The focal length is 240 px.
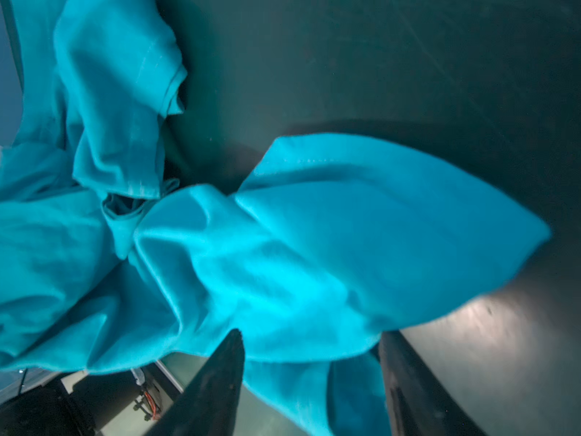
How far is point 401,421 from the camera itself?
0.260ft

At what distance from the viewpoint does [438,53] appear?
0.270 ft

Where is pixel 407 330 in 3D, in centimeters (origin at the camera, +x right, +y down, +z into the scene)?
(5.9, 5.2, 12.1)

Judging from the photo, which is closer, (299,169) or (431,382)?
(431,382)

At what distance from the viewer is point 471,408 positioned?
114mm

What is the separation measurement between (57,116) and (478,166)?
0.950ft

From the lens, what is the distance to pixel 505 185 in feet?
0.271

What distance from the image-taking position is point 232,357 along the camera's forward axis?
0.084m

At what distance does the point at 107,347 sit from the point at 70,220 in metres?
0.087

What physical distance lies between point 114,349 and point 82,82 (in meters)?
0.157

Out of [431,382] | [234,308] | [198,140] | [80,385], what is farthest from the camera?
[80,385]

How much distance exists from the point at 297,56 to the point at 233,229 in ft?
0.275

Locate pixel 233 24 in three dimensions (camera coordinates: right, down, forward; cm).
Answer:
(-3.0, -9.7, 12.9)

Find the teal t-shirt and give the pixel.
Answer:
[296, 256]

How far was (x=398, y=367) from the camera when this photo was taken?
77mm

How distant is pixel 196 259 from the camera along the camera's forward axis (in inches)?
5.38

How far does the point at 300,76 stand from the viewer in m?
0.115
